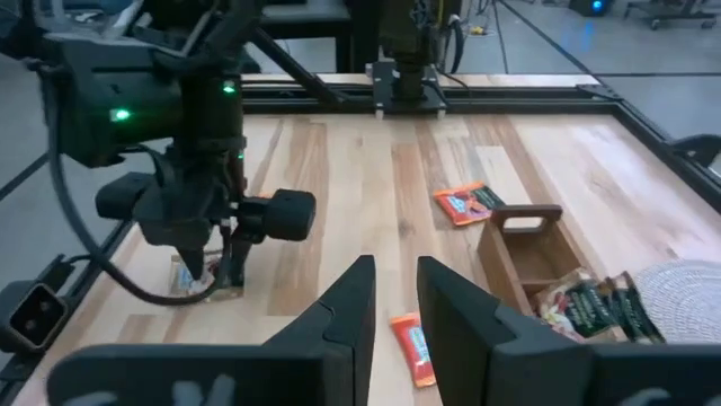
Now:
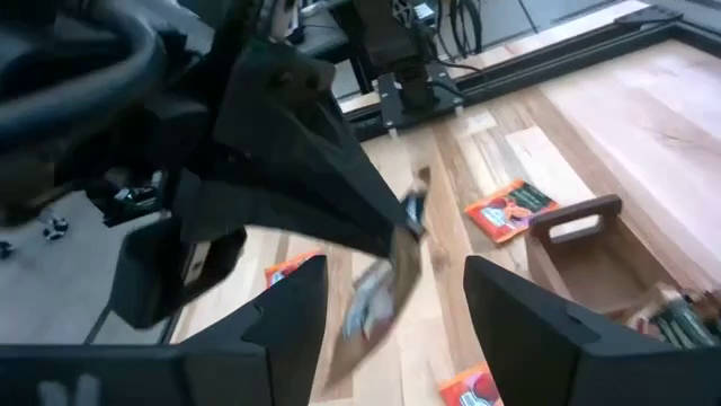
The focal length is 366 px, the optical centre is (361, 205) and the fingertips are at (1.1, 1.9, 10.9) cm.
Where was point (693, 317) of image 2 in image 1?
[596, 292]
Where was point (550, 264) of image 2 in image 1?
[503, 245]
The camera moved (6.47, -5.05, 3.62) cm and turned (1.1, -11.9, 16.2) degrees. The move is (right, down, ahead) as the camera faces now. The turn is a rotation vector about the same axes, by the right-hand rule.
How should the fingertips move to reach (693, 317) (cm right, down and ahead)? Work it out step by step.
In image 1: (596, 292)
Lens distortion: small
Without the rotation = (596, 292) rotated by (-1.1, 11.9, -16.2) degrees = (743, 222)
Shift in y = 222 - 317 = -95 px
Pixels from centre = 222 - 205 = 17 px
Depth = (focal length · move down - pixels from centre · move ahead) / shift = (366 · (-5.05) - 17 · 3.62) / (-95) = (-1848.3 - 61.54) / (-95) = -1909.84 / (-95) = 20.1 cm
Right of the camera ≈ 18.5 cm
Down from the camera ≈ 6.2 cm
Offset = (right, down, depth) - fingertips = (18.5, 6.2, 20.1) - (1.1, 1.9, 10.9) = (17.4, 4.3, 9.2) cm
Is that point where the fingertips would close? no
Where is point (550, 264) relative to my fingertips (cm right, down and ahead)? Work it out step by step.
In image 1: (503, 245)
Lens distortion: small
Without the rotation = (503, 245) rotated by (-1.1, 11.9, -16.2) degrees = (606, 199)
Shift in y = 199 - 264 = -65 px
Pixels from centre = 199 - 205 = -6 px
Depth = (focal length · move down - pixels from centre · move ahead) / shift = (366 · (-5.05) - (-6) · 3.62) / (-65) = (-1848.3 - (-21.72)) / (-65) = -1826.58 / (-65) = 28.1 cm
Right of the camera = (x - centre x) · depth / focal length = (550 - 361) · 28.1 / 366 = 14.5 cm
Down from the camera = (y - centre y) · depth / focal length = (264 - 205) · 28.1 / 366 = 4.5 cm
Offset = (right, down, depth) - fingertips = (14.5, 4.5, 28.1) - (1.1, 1.9, 10.9) = (13.4, 2.6, 17.2) cm
Is that point where the fingertips would close? no
